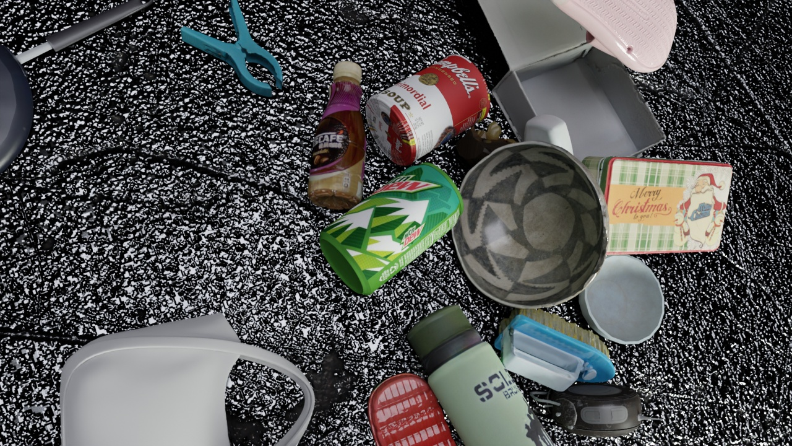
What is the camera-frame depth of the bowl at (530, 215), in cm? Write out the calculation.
Edge pixels: (530, 141), (530, 308)
Actual span parallel to the image plane ≈ 18.4 cm
Span in pixels = 308 − 141 = 167 px
Focal length ≈ 570 px
Distance from the camera = focal length × actual span ÷ span in pixels = 570 × 18.4 ÷ 167 = 62.8 cm
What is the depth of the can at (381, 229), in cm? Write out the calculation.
Edge pixels: (334, 271), (453, 181)
Actual span parallel to the image plane ≈ 16.0 cm
Span in pixels = √((453 − 334)² + (271 − 181)²) = 149 px
Distance from the camera = focal length × actual span ÷ span in pixels = 570 × 16.0 ÷ 149 = 61.2 cm
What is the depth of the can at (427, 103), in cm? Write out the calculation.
Edge pixels: (374, 139), (485, 81)
Actual span parallel to the image plane ≈ 14.4 cm
Span in pixels = √((485 − 374)² + (139 − 81)²) = 125 px
Distance from the camera = focal length × actual span ÷ span in pixels = 570 × 14.4 ÷ 125 = 65.7 cm
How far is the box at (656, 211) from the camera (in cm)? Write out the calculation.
Edge pixels: (586, 167), (731, 167)
Actual span parallel to the image plane ≈ 17.6 cm
Span in pixels = 731 − 586 = 145 px
Distance from the camera = focal length × actual span ÷ span in pixels = 570 × 17.6 ÷ 145 = 69.2 cm
